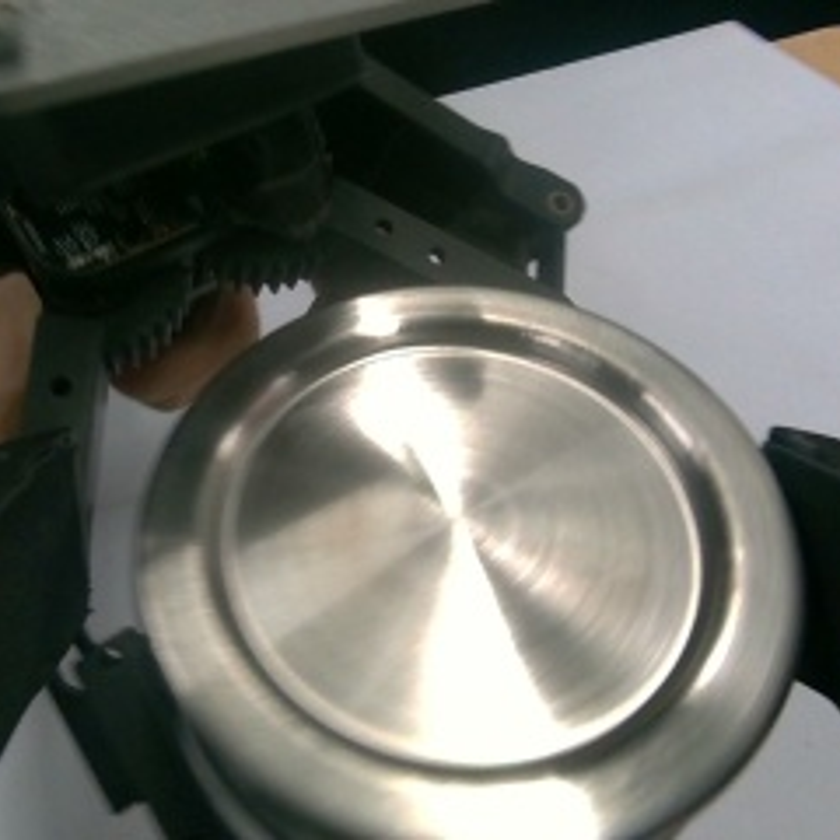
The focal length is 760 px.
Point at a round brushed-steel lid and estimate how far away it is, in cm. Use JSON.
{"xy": [467, 579], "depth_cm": 7.4}
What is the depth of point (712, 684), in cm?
6.9
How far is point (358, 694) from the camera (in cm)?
6.8
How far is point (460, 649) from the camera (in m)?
0.070
